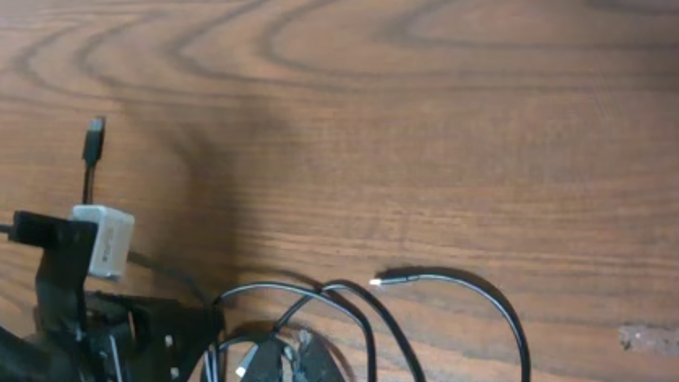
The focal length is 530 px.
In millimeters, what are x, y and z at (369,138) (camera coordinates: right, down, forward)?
(21, -38, 389)

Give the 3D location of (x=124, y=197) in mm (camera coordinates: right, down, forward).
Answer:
(-190, 6, 447)

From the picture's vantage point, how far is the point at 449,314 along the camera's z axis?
348 millimetres

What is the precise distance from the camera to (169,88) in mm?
455

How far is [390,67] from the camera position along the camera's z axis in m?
0.396

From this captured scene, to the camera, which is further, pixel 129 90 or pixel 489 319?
pixel 129 90

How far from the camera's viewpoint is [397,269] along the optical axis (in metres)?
0.364

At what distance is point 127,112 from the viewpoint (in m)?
0.465

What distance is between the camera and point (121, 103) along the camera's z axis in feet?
1.541

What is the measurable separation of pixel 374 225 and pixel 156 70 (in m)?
0.248

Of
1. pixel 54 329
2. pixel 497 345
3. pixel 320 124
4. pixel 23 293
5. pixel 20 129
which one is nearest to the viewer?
pixel 54 329

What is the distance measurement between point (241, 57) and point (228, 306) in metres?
0.205

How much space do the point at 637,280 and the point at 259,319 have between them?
0.795 ft

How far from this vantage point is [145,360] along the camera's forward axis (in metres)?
0.298

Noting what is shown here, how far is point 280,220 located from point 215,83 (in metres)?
0.136

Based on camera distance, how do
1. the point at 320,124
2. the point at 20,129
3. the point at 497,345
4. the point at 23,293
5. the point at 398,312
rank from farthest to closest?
the point at 20,129, the point at 23,293, the point at 320,124, the point at 398,312, the point at 497,345

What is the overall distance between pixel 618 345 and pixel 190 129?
340mm

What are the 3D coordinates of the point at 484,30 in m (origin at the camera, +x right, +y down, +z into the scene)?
(0.099, -0.111, 0.381)

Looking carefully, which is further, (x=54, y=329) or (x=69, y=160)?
(x=69, y=160)

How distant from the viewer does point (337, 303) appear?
1.213ft

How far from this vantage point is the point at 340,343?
36.4 centimetres

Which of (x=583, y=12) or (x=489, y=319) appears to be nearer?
(x=489, y=319)

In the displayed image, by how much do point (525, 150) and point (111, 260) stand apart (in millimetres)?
271
